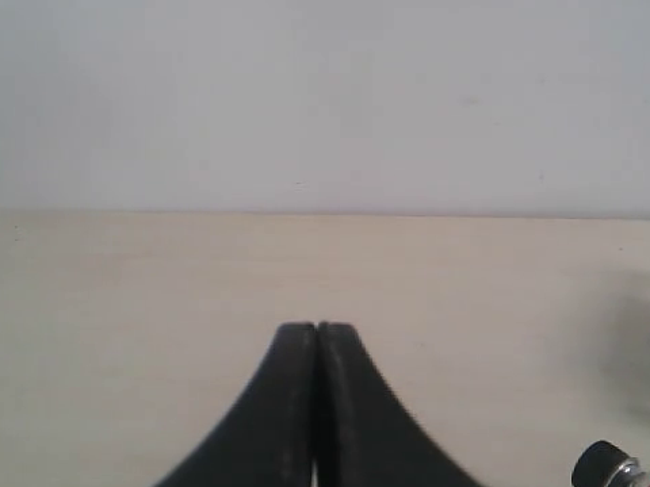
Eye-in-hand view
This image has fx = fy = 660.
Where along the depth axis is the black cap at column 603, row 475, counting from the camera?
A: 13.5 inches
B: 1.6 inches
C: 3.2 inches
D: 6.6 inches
A
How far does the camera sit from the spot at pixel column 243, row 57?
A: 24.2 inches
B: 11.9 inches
A
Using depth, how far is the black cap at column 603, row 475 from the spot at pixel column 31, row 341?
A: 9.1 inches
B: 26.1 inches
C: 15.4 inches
C
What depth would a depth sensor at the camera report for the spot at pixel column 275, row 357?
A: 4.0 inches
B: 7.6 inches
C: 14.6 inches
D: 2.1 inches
A
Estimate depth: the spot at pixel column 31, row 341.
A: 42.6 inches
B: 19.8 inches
B
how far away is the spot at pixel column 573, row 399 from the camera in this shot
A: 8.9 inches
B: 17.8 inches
B
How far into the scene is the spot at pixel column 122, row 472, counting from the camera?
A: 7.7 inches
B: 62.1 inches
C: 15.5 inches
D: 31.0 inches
C
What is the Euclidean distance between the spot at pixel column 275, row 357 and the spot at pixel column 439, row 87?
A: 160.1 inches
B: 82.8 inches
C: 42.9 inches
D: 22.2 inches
D
